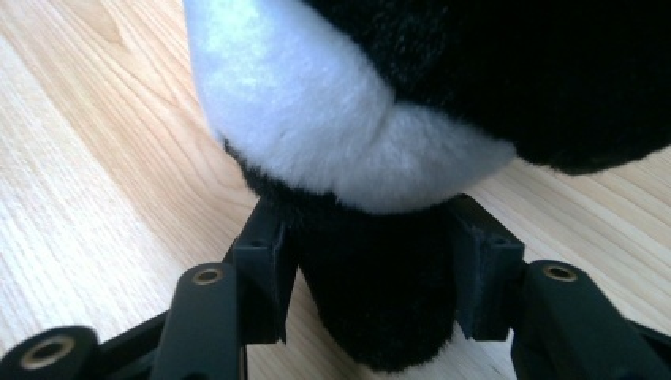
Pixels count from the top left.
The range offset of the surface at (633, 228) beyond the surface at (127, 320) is 3.7 centimeters.
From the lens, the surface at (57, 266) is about 11.3 centimeters away.
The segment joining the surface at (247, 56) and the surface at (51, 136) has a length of 12.5 centimeters.
